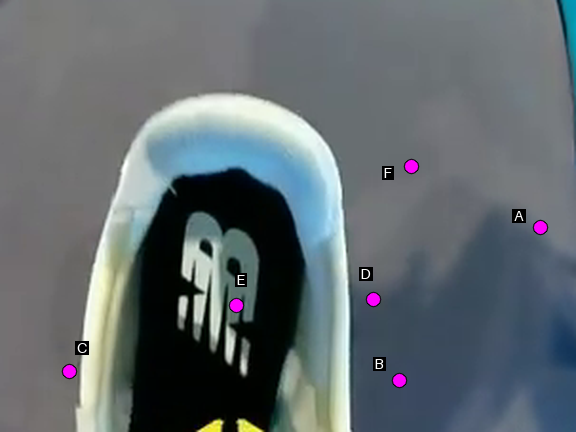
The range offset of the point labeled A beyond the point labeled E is 101 millimetres.
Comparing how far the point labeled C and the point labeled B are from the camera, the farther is the point labeled B.
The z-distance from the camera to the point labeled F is 209 millimetres.
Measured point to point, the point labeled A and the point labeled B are 139 millimetres apart.
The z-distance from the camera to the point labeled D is 198 millimetres.
